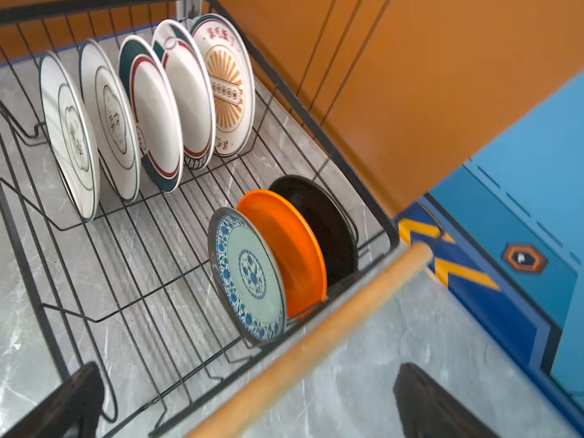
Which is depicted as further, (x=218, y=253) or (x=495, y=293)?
(x=495, y=293)

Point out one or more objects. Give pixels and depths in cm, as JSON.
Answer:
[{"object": "black plate", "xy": [327, 223], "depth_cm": 31.7}]

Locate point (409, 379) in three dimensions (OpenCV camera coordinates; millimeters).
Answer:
(36, 46, 96)

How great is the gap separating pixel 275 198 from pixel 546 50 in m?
0.294

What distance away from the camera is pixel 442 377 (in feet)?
1.429

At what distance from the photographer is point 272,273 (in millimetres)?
288

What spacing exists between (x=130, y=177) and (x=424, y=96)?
396 mm

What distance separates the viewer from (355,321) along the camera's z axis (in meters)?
0.213

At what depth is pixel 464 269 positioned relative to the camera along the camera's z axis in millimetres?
493

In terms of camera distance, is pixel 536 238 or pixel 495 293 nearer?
pixel 536 238

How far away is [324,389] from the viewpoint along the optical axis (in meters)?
0.376

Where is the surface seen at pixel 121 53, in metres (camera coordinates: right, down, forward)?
(-0.217, -0.197, 0.338)

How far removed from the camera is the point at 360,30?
0.420m

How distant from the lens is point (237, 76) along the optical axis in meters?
0.381

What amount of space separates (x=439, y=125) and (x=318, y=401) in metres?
0.368

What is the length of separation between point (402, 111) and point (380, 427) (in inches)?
15.48

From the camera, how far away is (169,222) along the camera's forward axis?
396mm

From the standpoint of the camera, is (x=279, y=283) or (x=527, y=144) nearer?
(x=279, y=283)
